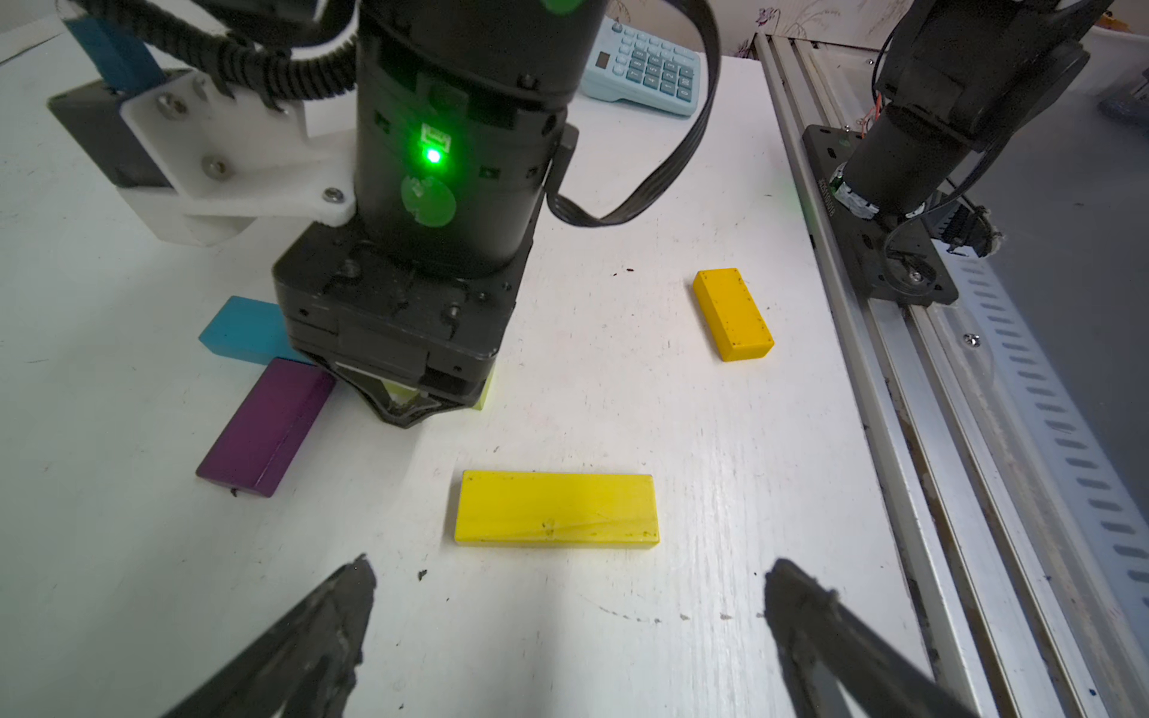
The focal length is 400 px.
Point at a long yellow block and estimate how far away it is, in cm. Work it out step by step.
Position in the image: (556, 510)
Edge pixels: (457, 507), (657, 512)
Size in the image = √((657 - 457)² + (512 - 507)²) = 200 px
True size ≈ 9.0 cm
Depth = focal length · true size / size in the image = 400 · 9.0 / 200 = 18.0 cm
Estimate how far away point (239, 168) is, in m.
0.13
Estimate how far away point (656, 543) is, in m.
0.18
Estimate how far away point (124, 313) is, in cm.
23.1
